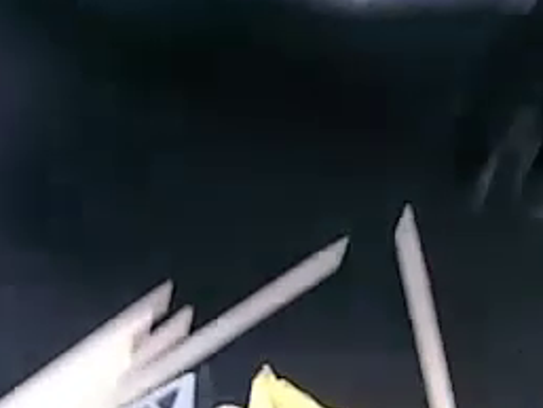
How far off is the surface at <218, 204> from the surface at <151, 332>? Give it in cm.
8.9
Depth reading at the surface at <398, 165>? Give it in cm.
56.6
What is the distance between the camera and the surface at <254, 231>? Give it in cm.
51.3
